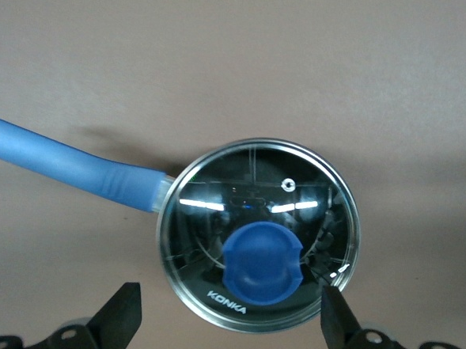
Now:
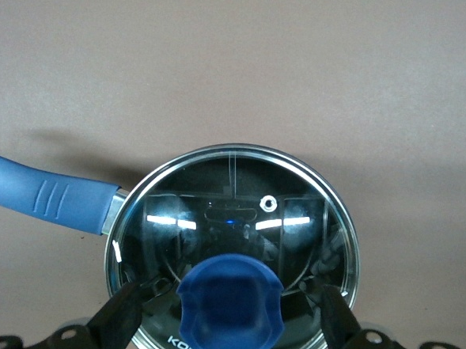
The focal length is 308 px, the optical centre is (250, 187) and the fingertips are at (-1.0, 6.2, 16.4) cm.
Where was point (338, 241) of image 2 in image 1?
[343, 216]
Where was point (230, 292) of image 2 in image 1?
[262, 251]
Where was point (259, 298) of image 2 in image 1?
[284, 255]
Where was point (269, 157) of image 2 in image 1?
[288, 149]
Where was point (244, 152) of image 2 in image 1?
[269, 145]
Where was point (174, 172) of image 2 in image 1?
[213, 161]
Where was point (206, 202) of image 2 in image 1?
[230, 188]
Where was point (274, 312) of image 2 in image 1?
[295, 266]
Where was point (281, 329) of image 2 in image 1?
[300, 279]
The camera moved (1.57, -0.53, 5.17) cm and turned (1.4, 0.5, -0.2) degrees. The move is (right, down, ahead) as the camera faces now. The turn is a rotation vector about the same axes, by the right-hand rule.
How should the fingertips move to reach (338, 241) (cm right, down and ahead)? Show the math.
Same point in image 1: (343, 216)
Lens distortion: small
Corrected for the turn = (343, 216) rotated by (-1.4, -0.5, 0.2) degrees = (340, 224)
Shift in y = 224 - 241 = -17 px
Pixels from centre = 224 - 187 = 37 px
Depth = (focal length * move down - pixels from centre * move ahead) / shift = (308 * (-0.53) - 37 * 5.17) / (-17) = (-163.24 - 191.29) / (-17) = -354.53 / (-17) = 20.9 cm
Right of the camera = (x - centre x) * depth / focal length = (338 - 250) * 20.9 / 308 = 6.0 cm
Down from the camera = (y - centre y) * depth / focal length = (241 - 187) * 20.9 / 308 = 3.7 cm
Offset = (right, down, depth) - fingertips = (6.0, 3.7, 20.9) - (-1.0, 6.2, 16.4) = (7.0, -2.5, 4.5) cm
If I closed now, would that point be between the fingertips? no
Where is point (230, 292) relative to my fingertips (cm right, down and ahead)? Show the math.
Same point in image 1: (262, 251)
Lens distortion: small
Corrected for the turn = (262, 251) rotated by (-1.4, -0.5, 0.2) degrees = (259, 259)
Shift in y = 259 - 292 = -33 px
Pixels from centre = 259 - 187 = 72 px
Depth = (focal length * move down - pixels from centre * move ahead) / shift = (308 * (-0.53) - 72 * 5.17) / (-33) = (-163.24 - 372.24) / (-33) = -535.48 / (-33) = 16.2 cm
Right of the camera = (x - centre x) * depth / focal length = (230 - 250) * 16.2 / 308 = -1.1 cm
Down from the camera = (y - centre y) * depth / focal length = (292 - 187) * 16.2 / 308 = 5.5 cm
Offset = (right, down, depth) - fingertips = (-1.1, 5.5, 16.2) - (-1.0, 6.2, 16.4) = (-0.1, -0.7, -0.2) cm
If I closed now, would that point be between the fingertips? yes
